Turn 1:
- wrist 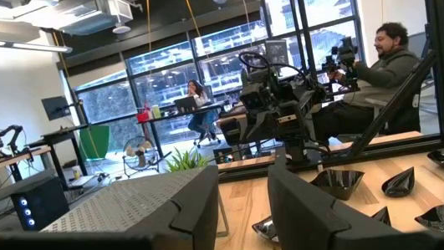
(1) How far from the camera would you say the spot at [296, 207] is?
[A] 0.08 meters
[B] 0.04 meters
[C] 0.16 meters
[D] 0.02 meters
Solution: A
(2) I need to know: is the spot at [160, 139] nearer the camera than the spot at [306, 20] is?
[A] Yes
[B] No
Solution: B
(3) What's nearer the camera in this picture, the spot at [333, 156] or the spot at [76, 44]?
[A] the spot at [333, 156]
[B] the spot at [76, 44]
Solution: A
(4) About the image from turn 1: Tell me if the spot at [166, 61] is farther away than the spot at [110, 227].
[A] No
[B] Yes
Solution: B
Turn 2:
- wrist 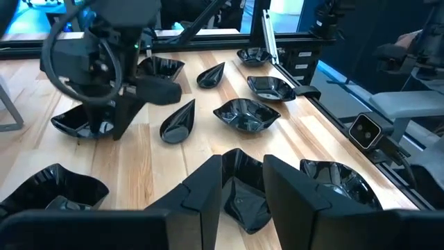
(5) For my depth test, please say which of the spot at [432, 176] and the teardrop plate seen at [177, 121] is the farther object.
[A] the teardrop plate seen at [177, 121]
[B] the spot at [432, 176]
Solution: B
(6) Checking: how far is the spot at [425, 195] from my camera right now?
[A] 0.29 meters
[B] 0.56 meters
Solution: A
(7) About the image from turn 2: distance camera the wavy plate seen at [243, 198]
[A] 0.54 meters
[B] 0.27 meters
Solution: B
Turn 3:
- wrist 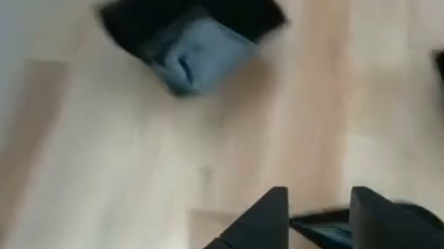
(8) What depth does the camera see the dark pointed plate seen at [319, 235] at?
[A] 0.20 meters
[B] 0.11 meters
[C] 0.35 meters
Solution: A
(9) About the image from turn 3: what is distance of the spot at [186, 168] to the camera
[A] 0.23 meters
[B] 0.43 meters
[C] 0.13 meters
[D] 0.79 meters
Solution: A
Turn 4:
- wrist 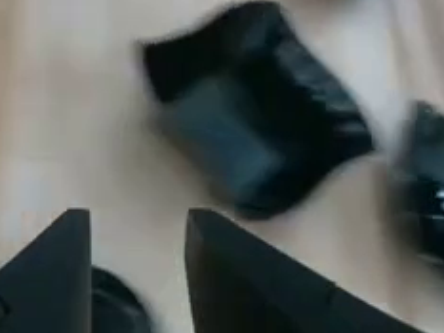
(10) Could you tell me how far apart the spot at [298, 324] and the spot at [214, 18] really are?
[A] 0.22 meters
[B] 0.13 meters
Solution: A
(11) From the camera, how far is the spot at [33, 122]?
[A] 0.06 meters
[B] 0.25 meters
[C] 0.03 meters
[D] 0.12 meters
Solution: B
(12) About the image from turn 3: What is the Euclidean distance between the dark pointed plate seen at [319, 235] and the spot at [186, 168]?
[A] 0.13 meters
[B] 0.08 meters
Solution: B
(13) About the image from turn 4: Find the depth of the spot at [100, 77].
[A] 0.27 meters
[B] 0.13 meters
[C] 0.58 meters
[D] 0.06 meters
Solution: A
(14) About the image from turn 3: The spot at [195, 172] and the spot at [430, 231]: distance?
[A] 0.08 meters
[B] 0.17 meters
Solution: B
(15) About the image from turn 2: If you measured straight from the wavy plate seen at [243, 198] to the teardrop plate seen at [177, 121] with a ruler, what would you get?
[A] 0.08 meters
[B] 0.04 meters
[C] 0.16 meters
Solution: C
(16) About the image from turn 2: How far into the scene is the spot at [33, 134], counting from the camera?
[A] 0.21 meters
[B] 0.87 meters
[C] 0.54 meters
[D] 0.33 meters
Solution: D
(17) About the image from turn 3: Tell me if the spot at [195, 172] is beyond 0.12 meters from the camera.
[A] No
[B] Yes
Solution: B
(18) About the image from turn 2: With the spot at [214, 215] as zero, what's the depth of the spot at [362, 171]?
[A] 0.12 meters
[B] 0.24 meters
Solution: B
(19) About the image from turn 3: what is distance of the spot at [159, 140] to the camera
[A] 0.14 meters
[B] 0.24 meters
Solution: B
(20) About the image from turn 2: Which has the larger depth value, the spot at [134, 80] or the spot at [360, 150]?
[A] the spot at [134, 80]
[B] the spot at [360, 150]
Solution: B
